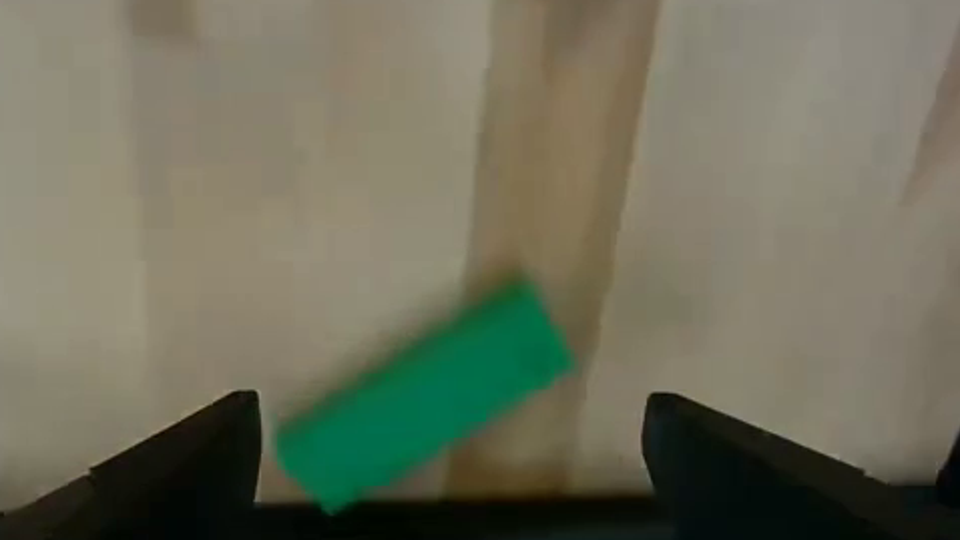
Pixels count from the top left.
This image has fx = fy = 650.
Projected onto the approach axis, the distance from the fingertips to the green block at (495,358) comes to 8.0 cm.
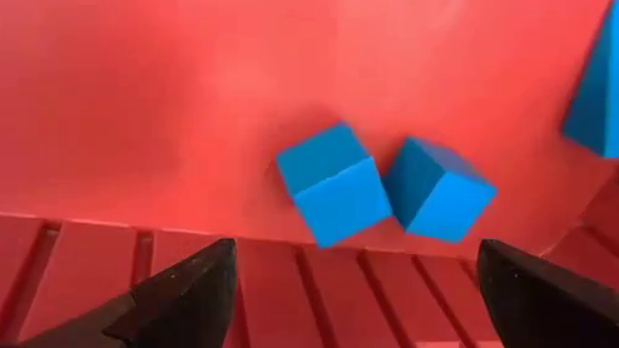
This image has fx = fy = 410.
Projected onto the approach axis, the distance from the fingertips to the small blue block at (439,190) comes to 4.9 cm.
